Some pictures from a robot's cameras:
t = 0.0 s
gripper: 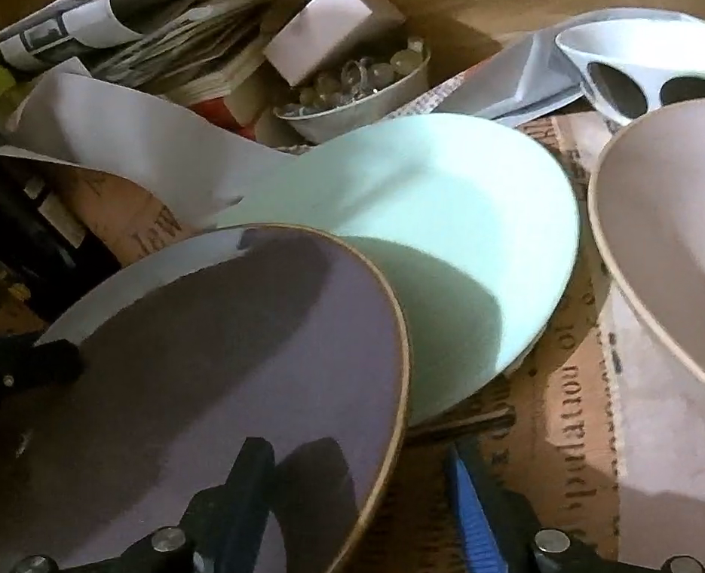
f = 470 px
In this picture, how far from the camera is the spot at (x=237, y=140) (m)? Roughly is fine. 0.27
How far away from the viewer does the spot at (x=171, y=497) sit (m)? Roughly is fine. 0.13
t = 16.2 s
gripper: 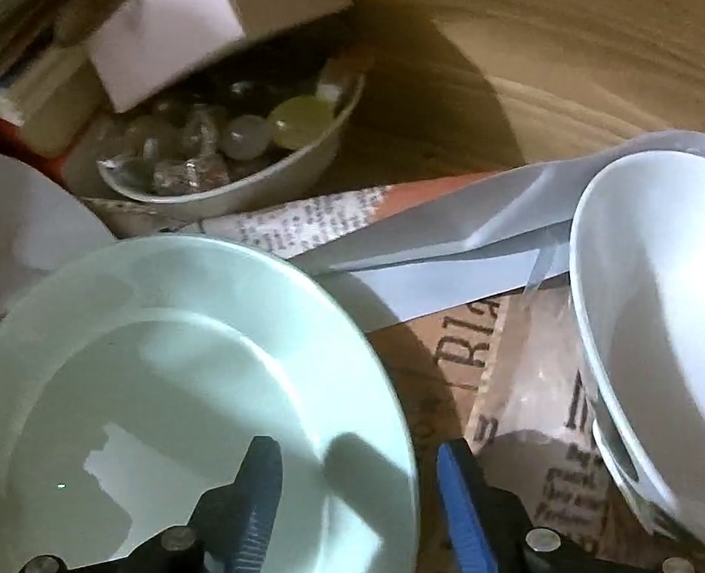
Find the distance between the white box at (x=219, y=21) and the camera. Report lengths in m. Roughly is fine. 0.11
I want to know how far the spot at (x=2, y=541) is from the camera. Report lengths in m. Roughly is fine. 0.12
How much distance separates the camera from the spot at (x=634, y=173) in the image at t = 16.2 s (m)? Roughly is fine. 0.12
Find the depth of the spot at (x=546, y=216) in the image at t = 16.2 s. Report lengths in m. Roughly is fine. 0.13
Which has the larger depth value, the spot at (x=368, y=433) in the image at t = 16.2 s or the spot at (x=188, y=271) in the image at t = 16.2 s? spot at (x=188, y=271) in the image at t = 16.2 s
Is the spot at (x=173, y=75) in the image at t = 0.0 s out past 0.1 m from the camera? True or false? true
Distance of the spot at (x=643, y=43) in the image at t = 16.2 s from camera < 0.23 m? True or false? true
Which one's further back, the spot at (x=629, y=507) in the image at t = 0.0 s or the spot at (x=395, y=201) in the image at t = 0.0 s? spot at (x=395, y=201) in the image at t = 0.0 s
